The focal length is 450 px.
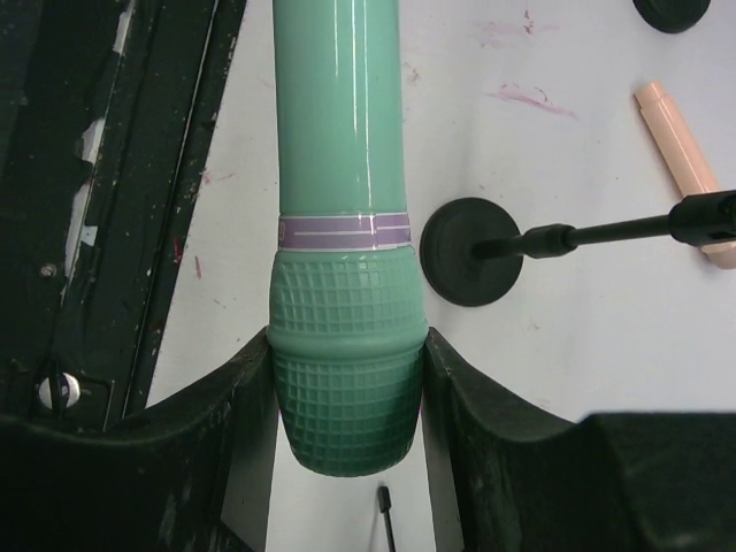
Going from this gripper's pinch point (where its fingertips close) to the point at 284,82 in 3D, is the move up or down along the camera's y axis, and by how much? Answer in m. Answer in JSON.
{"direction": "up", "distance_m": 0.068}

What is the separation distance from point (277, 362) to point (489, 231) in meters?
0.366

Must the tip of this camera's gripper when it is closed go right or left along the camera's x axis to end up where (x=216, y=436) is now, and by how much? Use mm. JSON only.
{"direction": "left", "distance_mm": 21}

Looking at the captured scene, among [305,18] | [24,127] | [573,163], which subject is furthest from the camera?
[573,163]

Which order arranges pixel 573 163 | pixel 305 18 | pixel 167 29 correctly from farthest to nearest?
1. pixel 573 163
2. pixel 167 29
3. pixel 305 18

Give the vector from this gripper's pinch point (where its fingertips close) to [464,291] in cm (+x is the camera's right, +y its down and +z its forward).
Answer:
(9.7, -0.7, 29.5)

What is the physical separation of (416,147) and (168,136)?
0.754ft

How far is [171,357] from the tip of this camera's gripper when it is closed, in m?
0.294

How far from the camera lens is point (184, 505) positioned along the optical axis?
65 mm

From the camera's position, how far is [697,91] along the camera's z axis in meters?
0.544

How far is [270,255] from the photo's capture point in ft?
1.349

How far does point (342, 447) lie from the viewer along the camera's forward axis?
115 mm

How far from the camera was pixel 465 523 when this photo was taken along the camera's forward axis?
0.248 feet

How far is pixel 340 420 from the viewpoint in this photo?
113 millimetres

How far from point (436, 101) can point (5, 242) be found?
0.400m

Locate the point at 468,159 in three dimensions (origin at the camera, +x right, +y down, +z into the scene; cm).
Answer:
(10.0, -12.2, 46.3)

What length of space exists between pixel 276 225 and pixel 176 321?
4.74 inches

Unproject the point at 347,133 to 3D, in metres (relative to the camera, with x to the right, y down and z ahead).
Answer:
(-0.006, -0.035, 0.109)

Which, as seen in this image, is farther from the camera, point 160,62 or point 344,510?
point 344,510

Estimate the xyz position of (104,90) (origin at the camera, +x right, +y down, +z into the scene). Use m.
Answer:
(-0.225, -0.158, 0.376)

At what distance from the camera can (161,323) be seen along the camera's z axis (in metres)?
0.387

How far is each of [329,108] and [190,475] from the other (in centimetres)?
8.3

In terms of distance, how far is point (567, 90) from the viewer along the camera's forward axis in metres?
0.496

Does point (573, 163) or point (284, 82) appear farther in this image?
point (573, 163)

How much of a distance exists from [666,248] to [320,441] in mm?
552

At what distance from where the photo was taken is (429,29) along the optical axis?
45.5 cm
